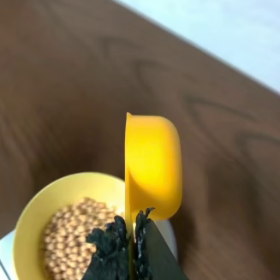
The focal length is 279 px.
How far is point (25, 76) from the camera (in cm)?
45.9
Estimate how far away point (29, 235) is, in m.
0.250
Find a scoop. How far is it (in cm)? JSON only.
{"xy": [151, 167], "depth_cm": 13.6}
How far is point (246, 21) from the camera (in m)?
0.384
